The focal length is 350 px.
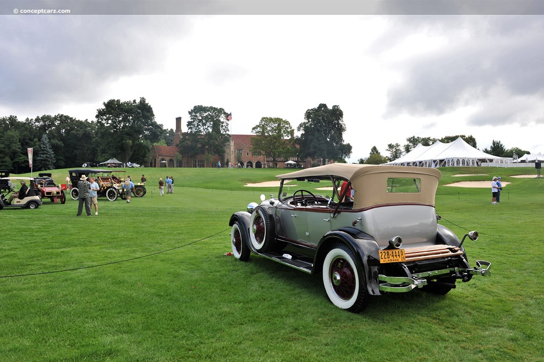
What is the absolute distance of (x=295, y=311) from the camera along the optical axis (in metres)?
4.62

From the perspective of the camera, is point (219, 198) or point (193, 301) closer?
point (193, 301)

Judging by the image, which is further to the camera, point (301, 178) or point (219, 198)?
point (219, 198)

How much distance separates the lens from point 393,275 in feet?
15.1

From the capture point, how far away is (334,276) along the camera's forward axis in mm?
4832

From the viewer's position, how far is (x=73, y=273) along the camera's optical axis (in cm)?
627

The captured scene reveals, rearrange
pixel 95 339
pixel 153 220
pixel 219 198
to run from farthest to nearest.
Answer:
1. pixel 219 198
2. pixel 153 220
3. pixel 95 339

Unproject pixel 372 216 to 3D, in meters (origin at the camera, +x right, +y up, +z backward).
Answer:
(1.39, -0.49, -4.80)

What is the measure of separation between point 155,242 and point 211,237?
153 centimetres

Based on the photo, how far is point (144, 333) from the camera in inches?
154

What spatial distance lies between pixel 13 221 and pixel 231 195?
18.1 meters

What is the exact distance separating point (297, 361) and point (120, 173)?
54.7 meters

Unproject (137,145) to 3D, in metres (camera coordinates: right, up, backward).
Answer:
(-28.15, 7.44, -72.19)

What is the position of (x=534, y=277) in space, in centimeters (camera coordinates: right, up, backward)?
(453, -166, -597)

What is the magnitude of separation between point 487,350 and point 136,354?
3597 millimetres

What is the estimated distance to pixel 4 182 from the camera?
18.1 metres

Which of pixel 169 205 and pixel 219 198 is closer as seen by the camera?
pixel 169 205

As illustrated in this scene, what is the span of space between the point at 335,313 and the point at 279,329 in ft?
2.88

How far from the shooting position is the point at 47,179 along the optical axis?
79.0ft

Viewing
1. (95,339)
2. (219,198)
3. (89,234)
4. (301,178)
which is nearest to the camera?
(95,339)

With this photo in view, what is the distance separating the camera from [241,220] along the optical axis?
7371 millimetres

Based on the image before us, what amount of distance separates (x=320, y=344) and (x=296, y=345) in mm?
259

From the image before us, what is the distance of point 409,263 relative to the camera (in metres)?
4.62
